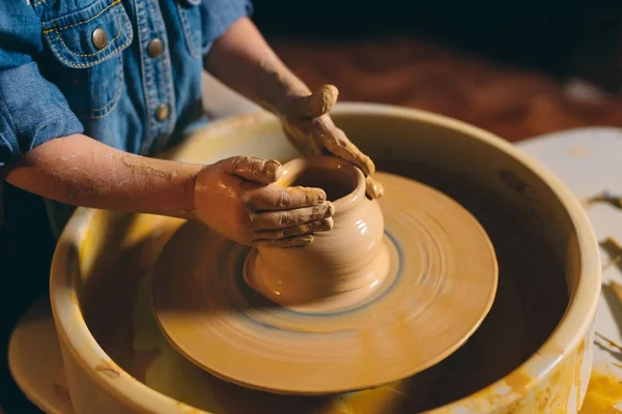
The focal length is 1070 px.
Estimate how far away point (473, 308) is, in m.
0.895
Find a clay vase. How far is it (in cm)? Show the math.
Location: (329, 250)
Opposite edges: (302, 305), (357, 168)
Apparent size = √((357 − 302)² + (305 − 168)²) = 148 px
Actual size ≈ 12.5 cm
Distance from the camera = focal length × actual size / apparent size = 1070 × 12.5 / 148 = 90.4 cm
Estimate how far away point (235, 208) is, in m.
0.834
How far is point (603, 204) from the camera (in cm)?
111.3
